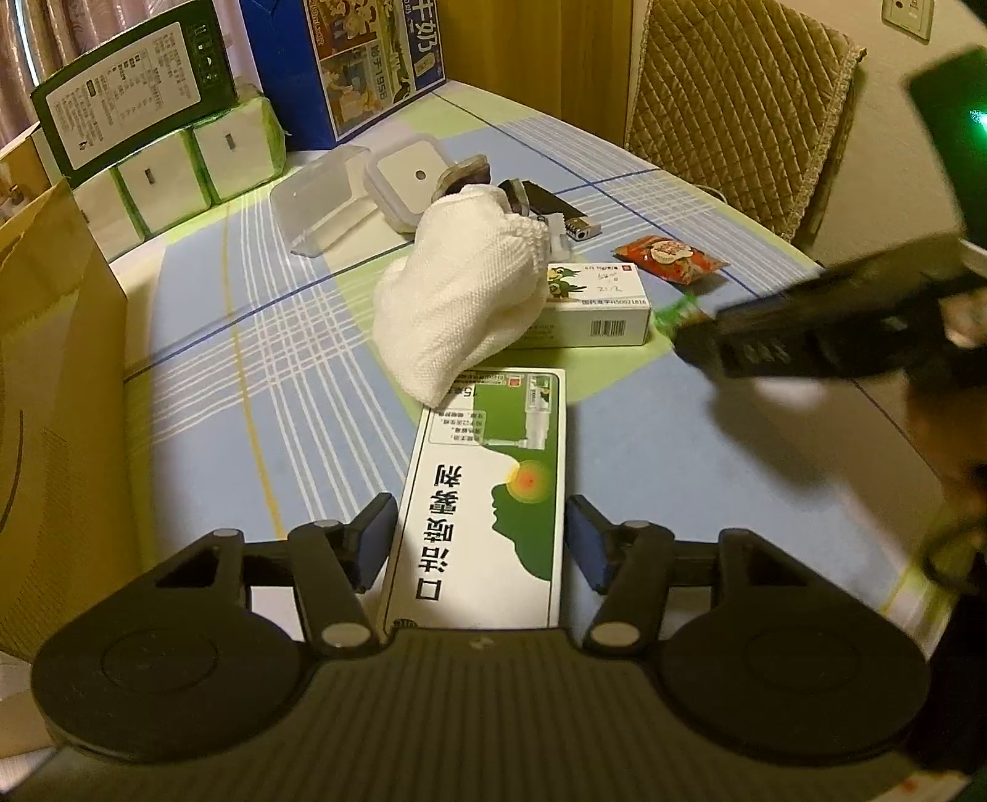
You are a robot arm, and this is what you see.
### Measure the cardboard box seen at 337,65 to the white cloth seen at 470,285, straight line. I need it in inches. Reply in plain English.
Approximately 16.5 in.

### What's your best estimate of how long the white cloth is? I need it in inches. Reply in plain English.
I make the white cloth about 3.2 in.

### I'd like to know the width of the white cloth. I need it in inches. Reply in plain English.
About 2.2 in across.

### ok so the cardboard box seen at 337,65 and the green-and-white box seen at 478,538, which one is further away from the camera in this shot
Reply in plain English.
The cardboard box, it's more distant.

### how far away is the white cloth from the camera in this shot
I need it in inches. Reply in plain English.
I'd estimate 6.6 in.

